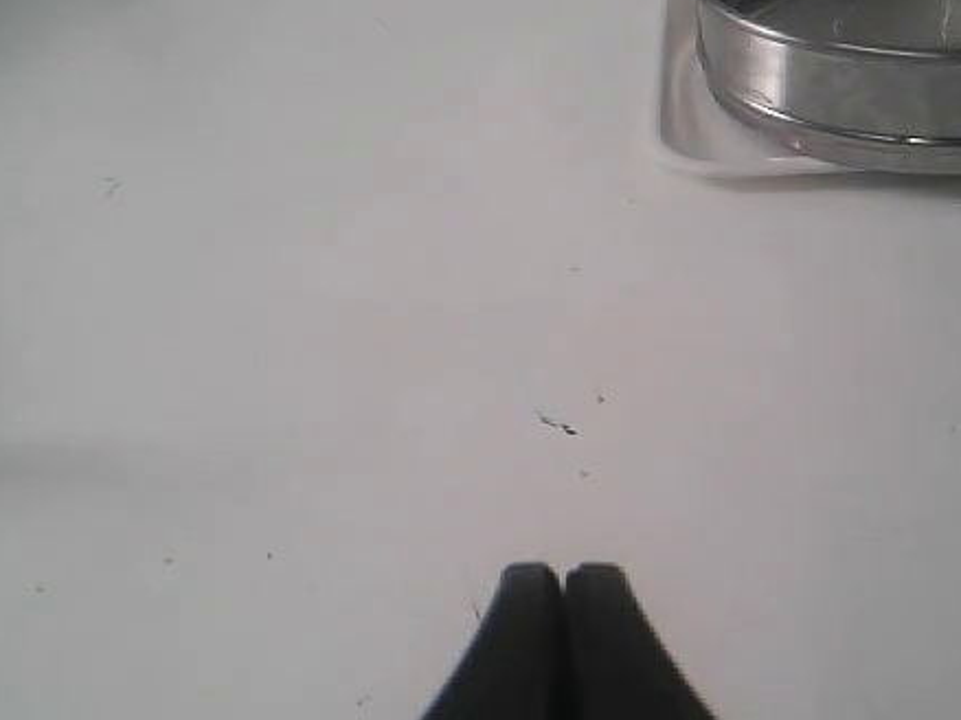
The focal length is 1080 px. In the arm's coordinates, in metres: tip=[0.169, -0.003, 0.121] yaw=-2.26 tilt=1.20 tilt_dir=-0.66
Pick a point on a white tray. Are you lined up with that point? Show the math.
White tray: at (703, 141)
Going straight down, the gripper lands: below the picture
Offset right in the picture ≈ 0.052 m
Offset up in the picture ≈ 0.311 m
Picture right, in the arm's axes = (cos(yaw), sin(yaw)) = (cos(-2.26), sin(-2.26)) = (-0.636, -0.772)
Picture up, in the arm's axes = (-sin(yaw), cos(yaw)) = (0.772, -0.636)
Move = offset right * picture right + offset up * picture up = 0.052 * (-0.636, -0.772) + 0.311 * (0.772, -0.636) = (0.207, -0.238) m
Target = tip + move = (0.169, -0.003) + (0.207, -0.238) = (0.376, -0.241) m
Distance to move = sqrt(0.207^2 + (-0.238)^2) = 0.315 m
Lined up (within 0.02 m)? 0.315 >= 0.02, so no
